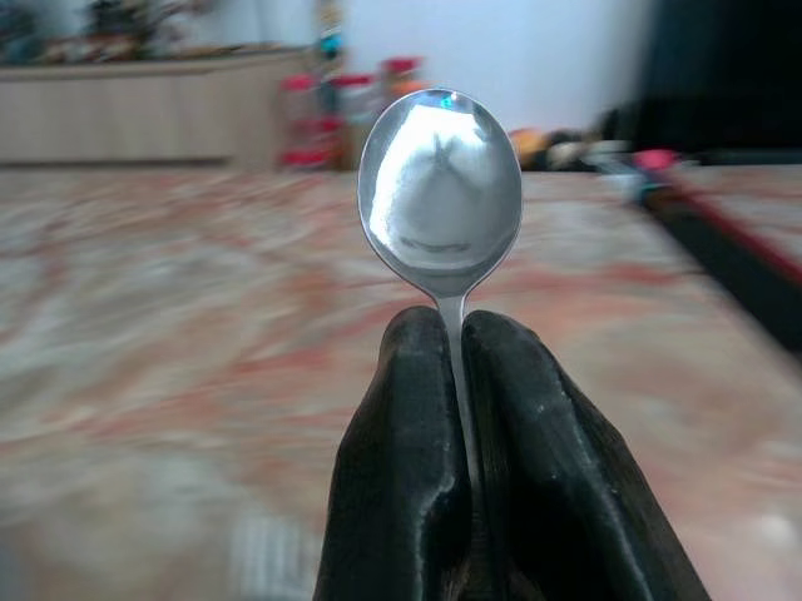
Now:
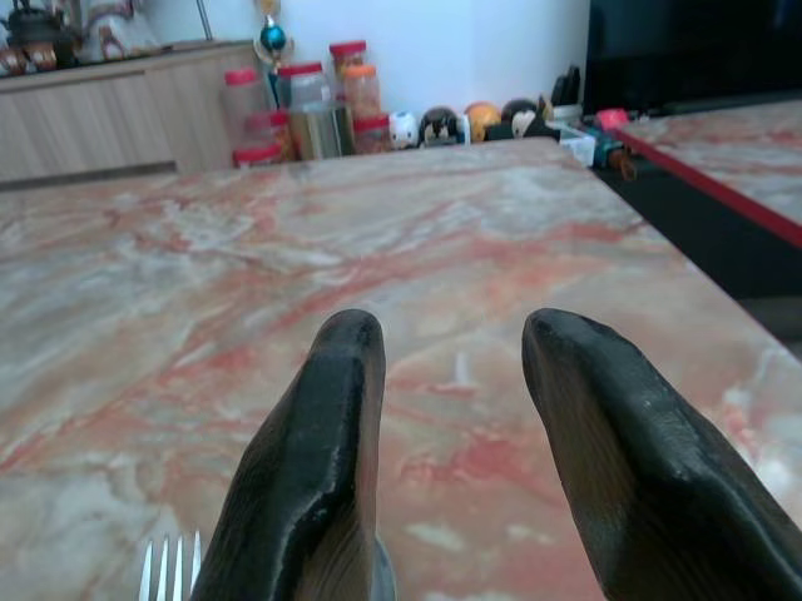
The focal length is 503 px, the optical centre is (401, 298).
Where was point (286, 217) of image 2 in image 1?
[343, 226]
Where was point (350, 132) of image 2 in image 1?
hidden
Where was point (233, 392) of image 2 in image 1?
[307, 391]
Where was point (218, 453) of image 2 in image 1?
[300, 446]
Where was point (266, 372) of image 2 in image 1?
[337, 376]
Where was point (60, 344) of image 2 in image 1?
[140, 328]
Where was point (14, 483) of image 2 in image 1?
[114, 452]
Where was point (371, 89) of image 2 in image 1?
hidden
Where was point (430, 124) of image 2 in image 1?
hidden
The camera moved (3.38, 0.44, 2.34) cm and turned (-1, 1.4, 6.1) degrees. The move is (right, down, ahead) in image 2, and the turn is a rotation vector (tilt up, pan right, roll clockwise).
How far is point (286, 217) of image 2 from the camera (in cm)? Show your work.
In image 1: (343, 226)
Lens distortion: small
With the camera's turn undone = (343, 226) rotated by (1, -1.4, -6.1) degrees = (323, 224)
Disparity in x = 323 - 286 = 37 px
Pixels from centre = 323 - 401 = -78 px
Depth = (focal length * move right - pixels from centre * move ahead) / disparity = (503 * 3.38 - (-78) * 2.34) / 37 = (1700.14 - (-182.52)) / 37 = 1882.66 / 37 = 50.9 cm
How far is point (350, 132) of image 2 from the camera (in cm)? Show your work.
In image 1: hidden, so can't triangulate
Estimated depth: about 105.2 cm
